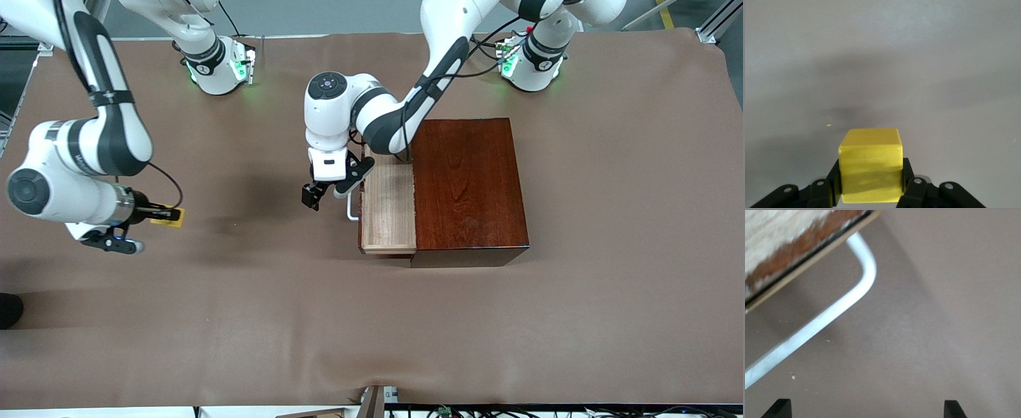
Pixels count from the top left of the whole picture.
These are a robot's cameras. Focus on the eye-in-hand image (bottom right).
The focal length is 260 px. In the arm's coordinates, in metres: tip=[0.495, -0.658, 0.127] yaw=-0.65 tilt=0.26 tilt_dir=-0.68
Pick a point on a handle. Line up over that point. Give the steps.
Handle: pixel (801, 341)
Where the gripper would land: (844, 360)
Error right in the picture ≈ -0.046 m
Error up in the picture ≈ 0.026 m
Picture right, in the arm's axes = (cos(yaw), sin(yaw)) = (cos(-0.65), sin(-0.65)) = (0.796, -0.605)
Picture up, in the arm's axes = (-sin(yaw), cos(yaw)) = (0.605, 0.796)
Move = error right × picture right + error up × picture up = -0.046 × (0.796, -0.605) + 0.026 × (0.605, 0.796) = (-0.021, 0.049) m
Target = tip + move = (0.495, -0.658) + (-0.021, 0.049) = (0.474, -0.609) m
Distance to move = √((-0.021)² + 0.049²) = 0.053 m
Lined up before the move (within 0.02 m)? 0.053 ≥ 0.02, so no
